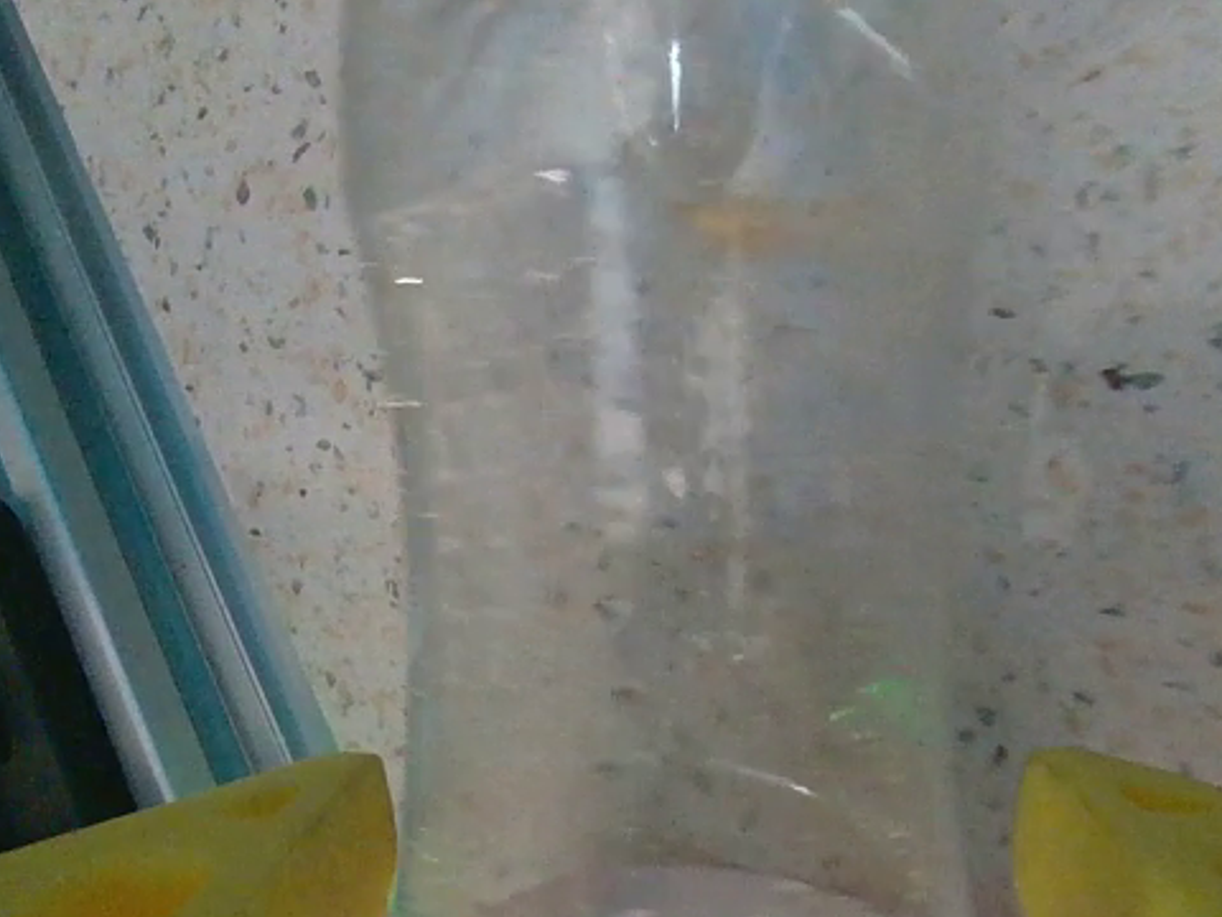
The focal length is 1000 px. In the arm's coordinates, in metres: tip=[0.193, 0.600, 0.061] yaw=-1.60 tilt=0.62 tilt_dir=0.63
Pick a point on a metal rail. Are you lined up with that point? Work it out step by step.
Metal rail: at (8, 370)
Spot straight below the gripper: (827, 696)
Gap right in the picture ≈ -0.175 m
Gap up in the picture ≈ 0.050 m
Picture right, in the arm's axes = (cos(yaw), sin(yaw)) = (cos(-1.60), sin(-1.60)) = (-0.029, -1.000)
Picture up, in the arm's axes = (-sin(yaw), cos(yaw)) = (1.000, -0.029)
Move = gap right × picture right + gap up × picture up = -0.175 × (-0.029, -1.000) + 0.050 × (1.000, -0.029) = (0.055, 0.174) m
Target = tip + move = (0.193, 0.600) + (0.055, 0.174) = (0.248, 0.774) m
Distance to move = √(0.055² + 0.174²) = 0.182 m
Lined up (within 0.02 m)? 0.182 ≥ 0.02, so no
